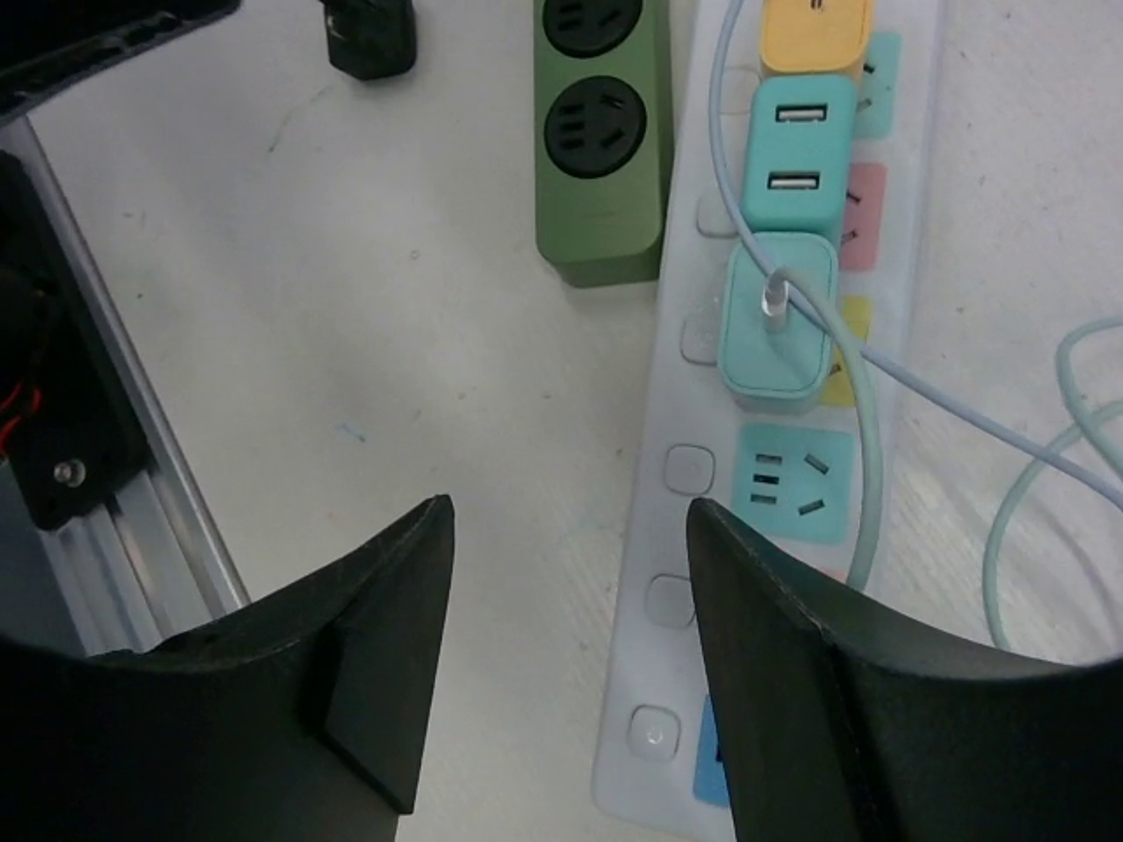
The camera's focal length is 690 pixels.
Please work out how wide the teal plug at (x=801, y=130) is.

about 2.5 centimeters

Which sits in front relative to the camera, the white power strip or the yellow plug at (x=809, y=35)?

the yellow plug

Please tell me the depth of the teal plug at (x=801, y=130) as seen from the camera.

about 17.3 centimeters

What is the maximum extent of the teal plug at (x=801, y=130)?

about 4.0 centimeters

